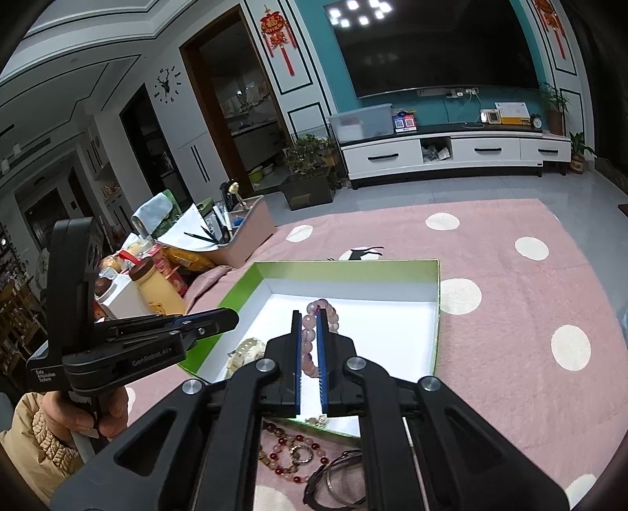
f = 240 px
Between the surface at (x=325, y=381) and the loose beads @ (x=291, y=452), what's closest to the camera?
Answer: The surface at (x=325, y=381).
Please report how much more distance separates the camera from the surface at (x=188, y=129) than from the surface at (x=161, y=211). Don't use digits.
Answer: One thousand six hundred eighty-six millimetres.
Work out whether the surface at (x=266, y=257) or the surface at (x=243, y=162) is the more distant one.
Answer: The surface at (x=243, y=162).
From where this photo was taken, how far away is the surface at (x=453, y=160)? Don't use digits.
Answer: One thousand four hundred forty-one millimetres.
